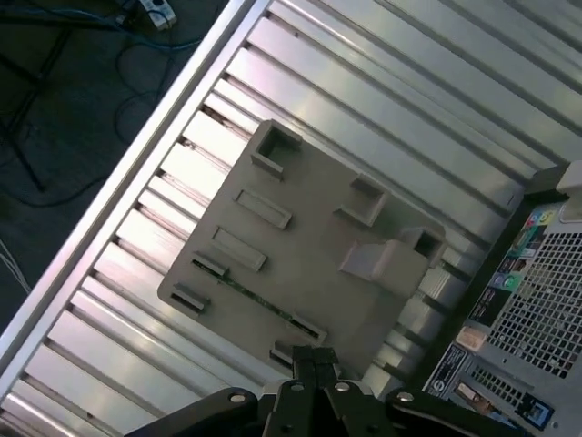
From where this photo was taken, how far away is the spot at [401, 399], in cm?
11.4 cm.

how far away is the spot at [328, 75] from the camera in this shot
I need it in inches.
14.6 in.

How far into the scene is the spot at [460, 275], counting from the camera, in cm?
36.8 cm.

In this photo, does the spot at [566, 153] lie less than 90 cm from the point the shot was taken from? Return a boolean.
True

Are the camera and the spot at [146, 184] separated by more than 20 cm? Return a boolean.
True

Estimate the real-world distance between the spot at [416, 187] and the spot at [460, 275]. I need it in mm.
102 mm.

